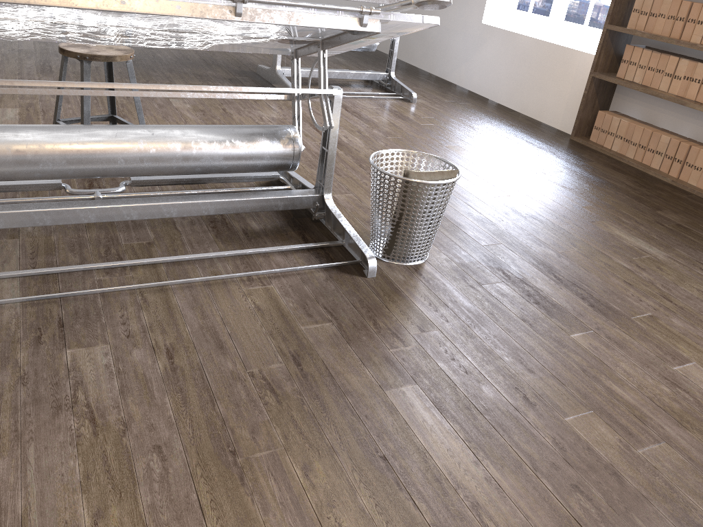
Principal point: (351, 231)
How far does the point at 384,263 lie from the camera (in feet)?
7.71

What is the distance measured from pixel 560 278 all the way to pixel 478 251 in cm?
34

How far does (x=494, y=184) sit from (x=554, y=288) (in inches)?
44.0

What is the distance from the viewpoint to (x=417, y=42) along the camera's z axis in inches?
252

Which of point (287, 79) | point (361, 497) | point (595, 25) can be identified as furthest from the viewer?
point (595, 25)

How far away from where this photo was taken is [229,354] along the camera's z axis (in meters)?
1.73

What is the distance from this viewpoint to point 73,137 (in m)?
2.16

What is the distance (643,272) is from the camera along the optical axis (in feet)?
8.55

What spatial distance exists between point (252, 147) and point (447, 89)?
139 inches

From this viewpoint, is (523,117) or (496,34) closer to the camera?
(523,117)

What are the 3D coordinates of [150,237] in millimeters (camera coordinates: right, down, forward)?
(-754, 23, 2276)

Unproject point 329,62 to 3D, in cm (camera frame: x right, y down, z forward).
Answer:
(-21, -167, 600)

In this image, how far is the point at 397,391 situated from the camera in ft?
5.49

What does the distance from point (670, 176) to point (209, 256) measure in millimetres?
3117

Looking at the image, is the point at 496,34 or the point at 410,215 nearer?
the point at 410,215

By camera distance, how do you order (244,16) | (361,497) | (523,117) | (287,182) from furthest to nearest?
1. (523,117)
2. (287,182)
3. (244,16)
4. (361,497)

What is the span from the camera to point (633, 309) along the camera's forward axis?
2.29m

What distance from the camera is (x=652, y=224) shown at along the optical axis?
3.14m

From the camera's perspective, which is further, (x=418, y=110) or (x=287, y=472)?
(x=418, y=110)

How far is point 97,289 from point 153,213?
43cm

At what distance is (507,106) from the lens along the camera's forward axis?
527 centimetres

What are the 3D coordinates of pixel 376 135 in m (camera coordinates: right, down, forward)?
(0.16, -0.62, 3.92)

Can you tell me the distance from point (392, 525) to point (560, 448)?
21.1 inches
